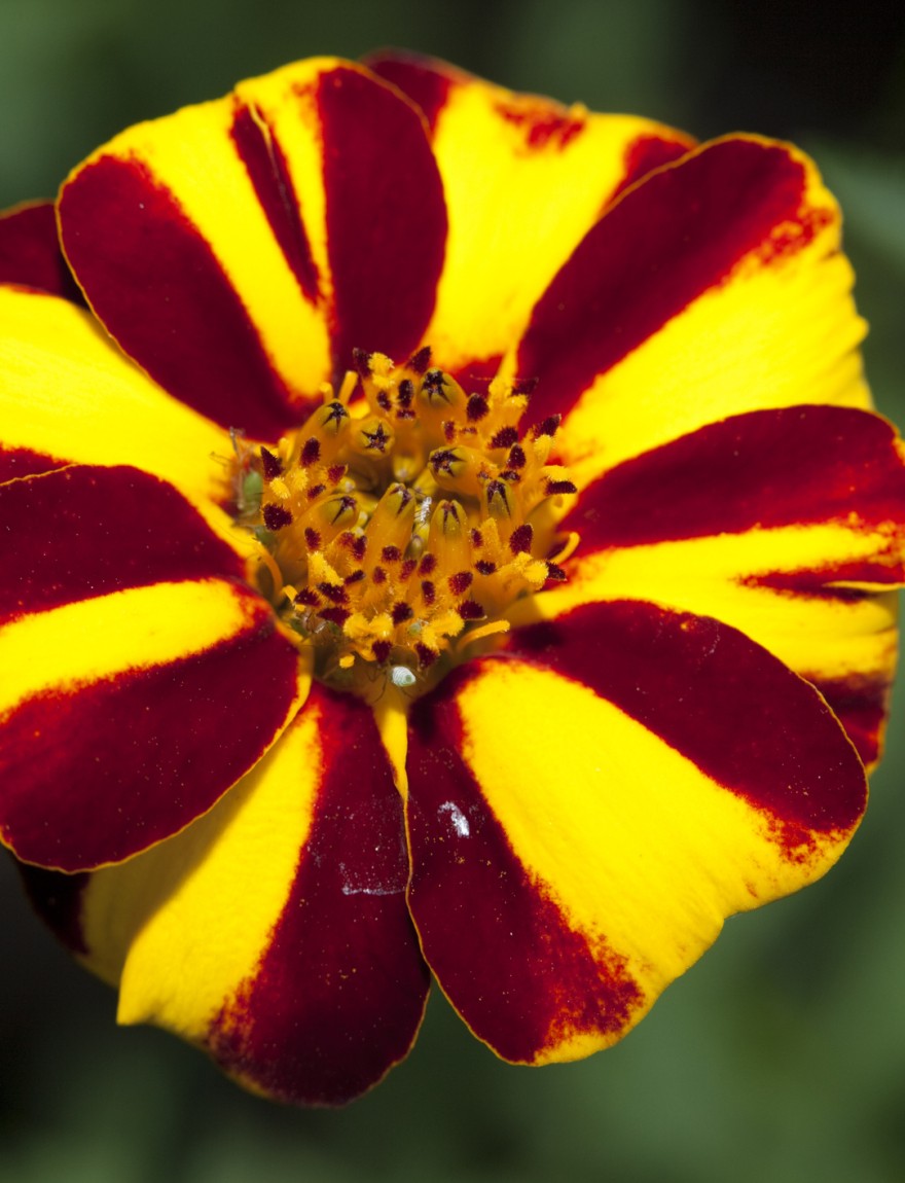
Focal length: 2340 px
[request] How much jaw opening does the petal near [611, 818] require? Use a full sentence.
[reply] For the petal near [611, 818], the width is 1.8 centimeters.
